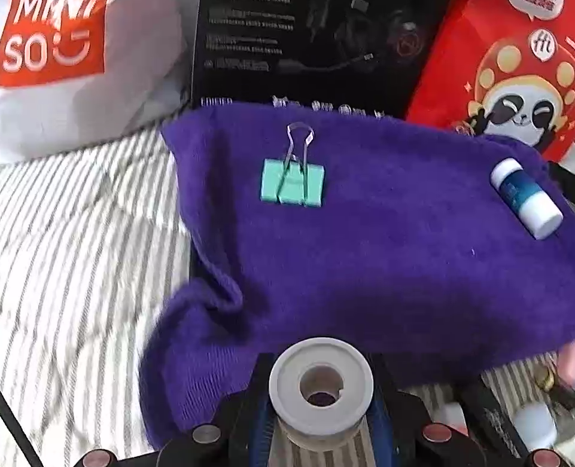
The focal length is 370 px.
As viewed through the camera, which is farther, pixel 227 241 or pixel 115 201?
pixel 115 201

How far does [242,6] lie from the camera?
0.253m

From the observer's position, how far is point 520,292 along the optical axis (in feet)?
0.758

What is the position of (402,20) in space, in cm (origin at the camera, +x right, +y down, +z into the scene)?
(9.4, -18.9, 27.0)

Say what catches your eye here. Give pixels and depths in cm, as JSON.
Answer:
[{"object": "blue-and-white bottle", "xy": [526, 198], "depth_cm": 27.7}, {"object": "teal binder clip", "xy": [293, 182], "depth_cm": 24.9}, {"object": "purple towel", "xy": [386, 262], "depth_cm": 22.9}, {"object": "white Miniso bag", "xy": [57, 17], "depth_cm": 16.7}, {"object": "grey tape roll", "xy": [321, 391], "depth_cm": 10.2}]

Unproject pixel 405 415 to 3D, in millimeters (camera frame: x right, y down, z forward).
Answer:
(28, 44, 78)

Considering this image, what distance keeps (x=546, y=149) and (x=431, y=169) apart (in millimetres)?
193

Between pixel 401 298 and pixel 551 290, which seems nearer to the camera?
pixel 401 298

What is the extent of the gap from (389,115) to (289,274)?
0.715 feet

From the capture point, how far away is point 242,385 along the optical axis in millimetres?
137

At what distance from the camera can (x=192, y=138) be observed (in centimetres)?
24.2

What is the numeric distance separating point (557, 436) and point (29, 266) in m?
0.348

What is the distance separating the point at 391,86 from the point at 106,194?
0.264 meters

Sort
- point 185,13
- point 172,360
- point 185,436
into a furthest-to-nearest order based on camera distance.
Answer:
1. point 185,13
2. point 172,360
3. point 185,436

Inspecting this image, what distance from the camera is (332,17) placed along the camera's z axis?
0.878ft

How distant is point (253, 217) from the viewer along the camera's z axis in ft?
0.781

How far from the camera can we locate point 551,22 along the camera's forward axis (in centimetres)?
24.4

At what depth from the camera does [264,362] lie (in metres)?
0.103
